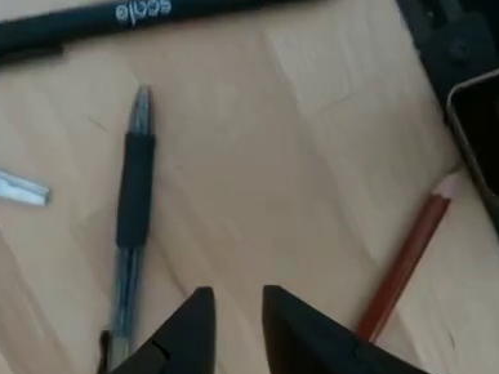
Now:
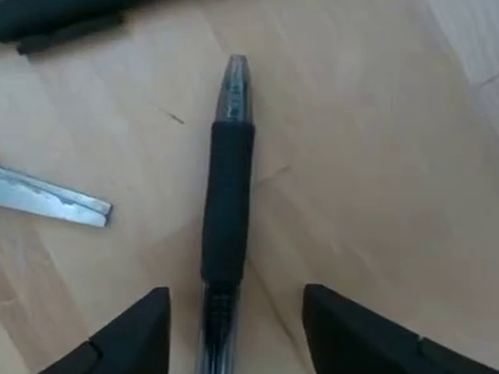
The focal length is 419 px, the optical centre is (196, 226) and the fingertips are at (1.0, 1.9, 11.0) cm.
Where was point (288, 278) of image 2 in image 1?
[179, 245]
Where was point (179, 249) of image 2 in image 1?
[100, 223]
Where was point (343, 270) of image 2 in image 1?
[217, 239]
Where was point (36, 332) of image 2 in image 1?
out of view
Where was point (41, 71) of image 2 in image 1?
out of view
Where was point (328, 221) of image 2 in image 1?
[206, 204]
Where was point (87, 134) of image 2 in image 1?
[30, 135]
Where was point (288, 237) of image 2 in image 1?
[179, 215]
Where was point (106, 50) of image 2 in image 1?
[47, 72]
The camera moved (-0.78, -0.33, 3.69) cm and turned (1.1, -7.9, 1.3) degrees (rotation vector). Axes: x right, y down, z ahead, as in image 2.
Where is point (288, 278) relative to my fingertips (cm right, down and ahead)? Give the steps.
In image 1: (179, 245)
Lens distortion: small
Without the rotation = (179, 245) rotated by (-1.1, 7.9, -1.3) degrees = (237, 253)
Parallax in x = 237 - 288 = -51 px
Pixels from centre = 237 - 196 = 41 px
Depth = (focal length * move right - pixels from centre * move ahead) / parallax = (419 * (-0.78) - 41 * 3.69) / (-51) = (-326.82 - 151.29) / (-51) = -478.11 / (-51) = 9.4 cm
Right of the camera = (x - centre x) * depth / focal length = (288 - 196) * 9.4 / 419 = 2.1 cm
Down from the camera = (y - centre y) * depth / focal length = (278 - 226) * 9.4 / 419 = 1.2 cm
From the fingertips = (right, down, depth) - fingertips = (2.1, 1.2, 9.4) - (1.0, 1.9, 11.0) = (1.1, -0.7, -1.6) cm
Is that point where the fingertips would close? maybe
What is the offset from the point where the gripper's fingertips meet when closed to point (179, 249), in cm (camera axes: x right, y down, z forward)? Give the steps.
In image 1: (100, 223)
Lens distortion: small
Without the rotation = (100, 223) rotated by (-1.1, 7.9, -1.3) degrees = (159, 233)
Parallax in x = 159 - 179 = -20 px
Pixels from centre = 159 - 196 = -37 px
Depth = (focal length * move right - pixels from centre * move ahead) / parallax = (419 * (-0.78) - (-37) * 3.69) / (-20) = (-326.82 - (-136.53)) / (-20) = -190.29 / (-20) = 9.5 cm
Right of the camera = (x - centre x) * depth / focal length = (179 - 196) * 9.5 / 419 = -0.4 cm
Down from the camera = (y - centre y) * depth / focal length = (249 - 226) * 9.5 / 419 = 0.5 cm
From the fingertips = (right, down, depth) - fingertips = (-0.4, 0.5, 9.5) - (1.0, 1.9, 11.0) = (-1.4, -1.4, -1.5) cm
Is that point where the fingertips would close? no
